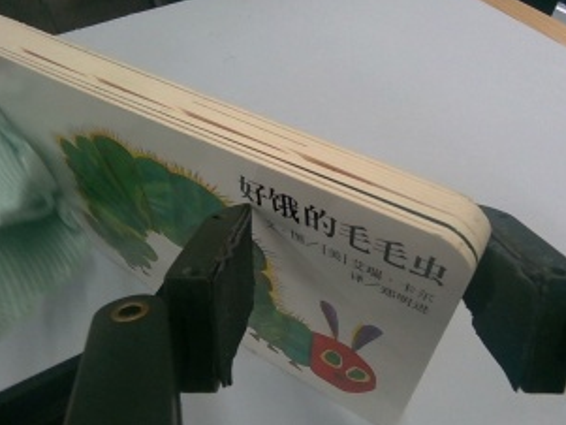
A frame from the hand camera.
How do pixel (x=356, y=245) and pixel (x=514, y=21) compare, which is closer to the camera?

That would be pixel (x=356, y=245).

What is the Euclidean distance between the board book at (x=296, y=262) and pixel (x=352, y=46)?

I'd say 30.3 cm.

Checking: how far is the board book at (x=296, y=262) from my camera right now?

That's 10.4 cm.

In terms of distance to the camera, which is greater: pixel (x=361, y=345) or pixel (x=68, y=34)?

Pixel (x=68, y=34) is farther.

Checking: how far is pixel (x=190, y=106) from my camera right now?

Approximately 9.9 cm.

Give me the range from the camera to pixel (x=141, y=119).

That's 10.0 cm.

